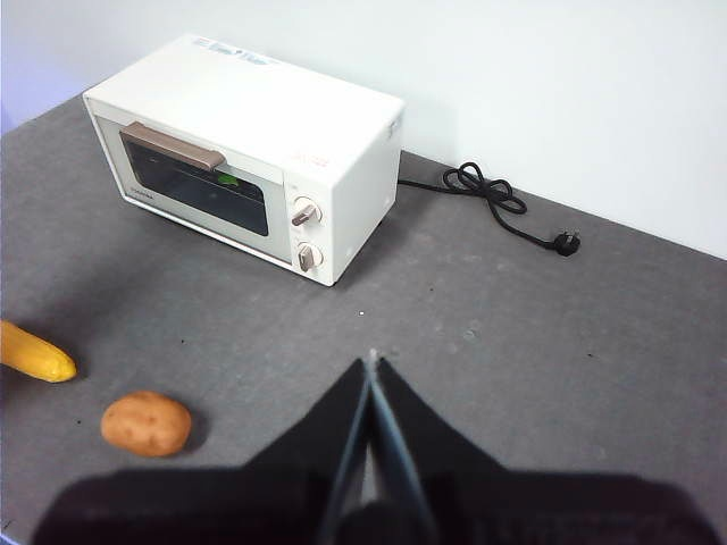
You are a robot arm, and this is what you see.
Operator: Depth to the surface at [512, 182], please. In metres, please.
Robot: 0.901 metres
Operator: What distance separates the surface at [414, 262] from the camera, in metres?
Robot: 0.770 metres
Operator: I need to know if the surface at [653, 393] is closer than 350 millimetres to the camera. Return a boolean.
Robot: False
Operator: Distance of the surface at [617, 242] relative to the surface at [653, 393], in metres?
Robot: 0.275 metres
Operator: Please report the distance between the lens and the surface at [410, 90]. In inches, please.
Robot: 33.7 inches
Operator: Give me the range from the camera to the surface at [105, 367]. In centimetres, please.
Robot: 61.8 centimetres
